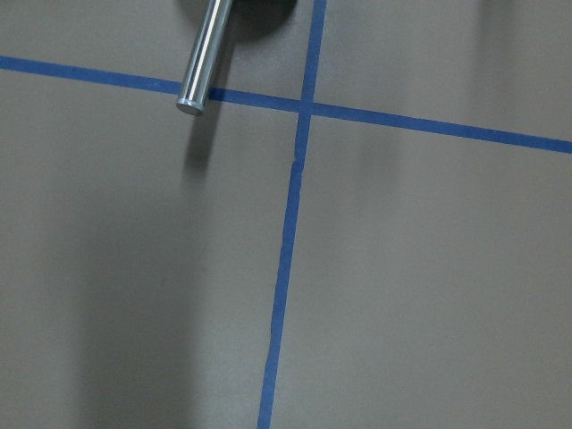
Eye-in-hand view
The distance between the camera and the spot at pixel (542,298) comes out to 346 mm.
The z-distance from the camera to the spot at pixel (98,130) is 318 mm.
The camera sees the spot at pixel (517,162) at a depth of 346 mm.
